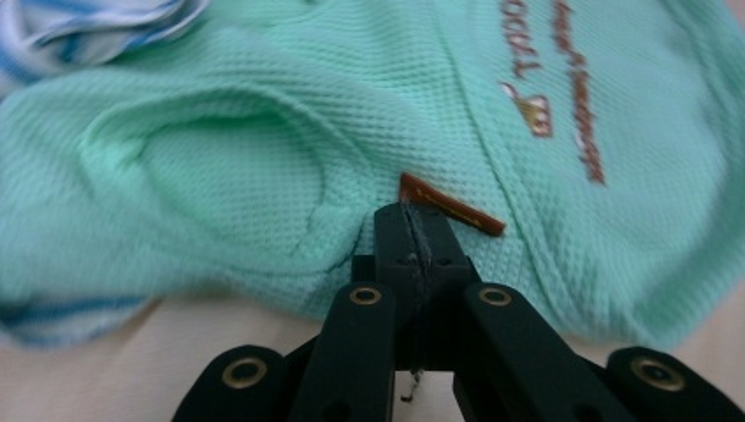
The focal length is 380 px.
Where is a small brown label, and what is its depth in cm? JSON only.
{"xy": [417, 192], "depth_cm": 10.4}
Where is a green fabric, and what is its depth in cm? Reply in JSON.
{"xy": [206, 159], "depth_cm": 10.3}
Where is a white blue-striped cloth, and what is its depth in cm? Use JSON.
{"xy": [64, 36], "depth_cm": 10.3}
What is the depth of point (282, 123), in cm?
10.9
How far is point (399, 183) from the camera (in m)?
0.105
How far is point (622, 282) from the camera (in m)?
0.104
